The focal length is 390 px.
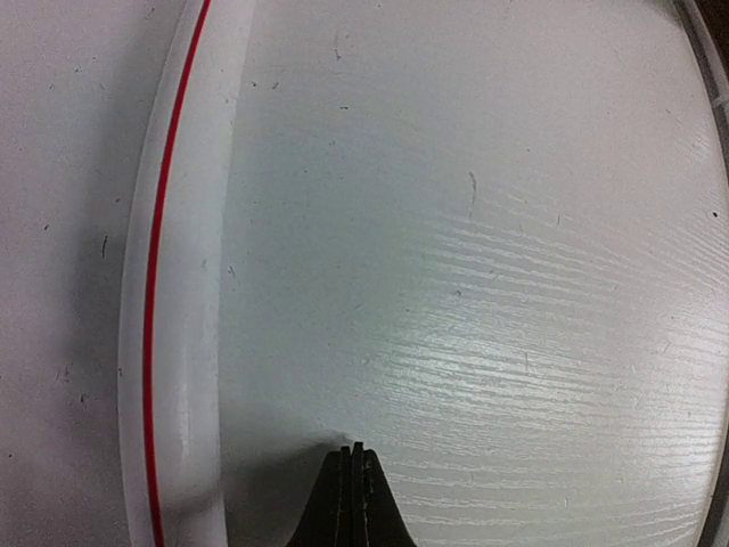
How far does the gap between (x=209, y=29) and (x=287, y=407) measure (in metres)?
0.139

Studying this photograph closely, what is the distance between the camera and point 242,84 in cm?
12.0

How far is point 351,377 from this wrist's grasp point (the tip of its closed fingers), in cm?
2.3

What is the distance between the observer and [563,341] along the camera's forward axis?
109mm

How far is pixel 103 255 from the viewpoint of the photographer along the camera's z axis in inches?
4.08

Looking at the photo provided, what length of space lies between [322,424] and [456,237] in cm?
6.6

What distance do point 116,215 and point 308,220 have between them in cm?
6.2

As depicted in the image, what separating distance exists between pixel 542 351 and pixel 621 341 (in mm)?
35

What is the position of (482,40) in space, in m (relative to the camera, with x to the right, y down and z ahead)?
(0.052, -0.092, 0.134)

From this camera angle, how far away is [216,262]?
0.105 meters

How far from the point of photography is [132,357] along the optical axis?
9.6cm

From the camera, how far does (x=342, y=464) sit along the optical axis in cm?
8.5

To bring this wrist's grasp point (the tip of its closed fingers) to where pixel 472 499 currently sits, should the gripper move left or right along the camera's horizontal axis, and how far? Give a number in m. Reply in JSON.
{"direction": "right", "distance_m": 0.034}

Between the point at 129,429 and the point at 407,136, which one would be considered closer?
the point at 129,429

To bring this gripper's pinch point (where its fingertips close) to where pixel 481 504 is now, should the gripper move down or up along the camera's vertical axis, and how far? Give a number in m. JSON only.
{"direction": "down", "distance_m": 0.019}

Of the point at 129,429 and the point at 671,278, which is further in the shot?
the point at 671,278

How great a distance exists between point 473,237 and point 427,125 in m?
0.040

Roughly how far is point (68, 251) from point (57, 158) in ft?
0.125

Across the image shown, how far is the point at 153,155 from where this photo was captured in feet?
0.364

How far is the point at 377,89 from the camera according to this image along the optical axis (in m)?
0.123

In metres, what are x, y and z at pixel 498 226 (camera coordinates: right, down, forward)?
(0.045, -0.013, 0.115)

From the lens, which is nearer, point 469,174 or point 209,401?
point 209,401

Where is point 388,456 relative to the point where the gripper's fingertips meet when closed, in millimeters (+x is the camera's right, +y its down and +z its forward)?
(9, 0, 4)

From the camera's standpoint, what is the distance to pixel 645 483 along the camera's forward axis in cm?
10.0

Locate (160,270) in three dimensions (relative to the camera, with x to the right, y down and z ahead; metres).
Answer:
(-0.056, 0.001, 0.103)
